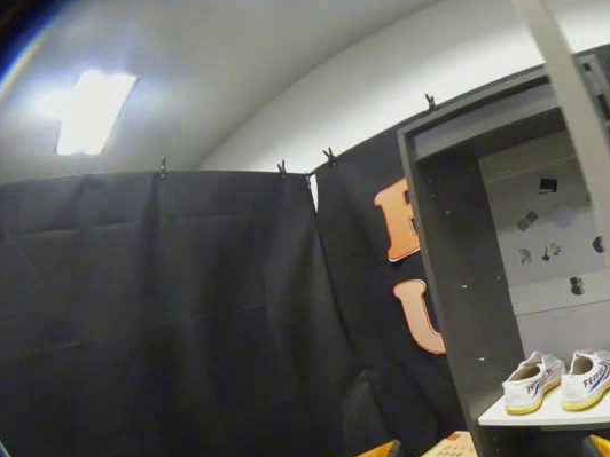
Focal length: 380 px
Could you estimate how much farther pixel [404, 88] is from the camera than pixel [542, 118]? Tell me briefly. The depth gap between pixel [542, 118] and the farther pixel [404, 88] is 3.2 ft.
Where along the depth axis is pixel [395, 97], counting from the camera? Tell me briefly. The range from the camera to pixel [395, 97] is 5.0 ft.
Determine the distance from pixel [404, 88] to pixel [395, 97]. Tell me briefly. Measured point to point, pixel [404, 88] and pixel [395, 97] are 0.2 ft apart.
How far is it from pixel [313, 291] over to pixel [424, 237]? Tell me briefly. Pixel [424, 237] lies at a distance from pixel [313, 291] of about 2.7 ft.
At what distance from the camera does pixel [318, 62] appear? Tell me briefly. The distance from the camera to pixel [318, 62] is 7.1 ft.
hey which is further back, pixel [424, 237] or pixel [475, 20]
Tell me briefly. Ranking pixel [424, 237] and pixel [475, 20] by depth, the farther comes out as pixel [475, 20].
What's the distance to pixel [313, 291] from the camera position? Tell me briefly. From the lens, pixel [313, 291] is about 4.6 ft away.
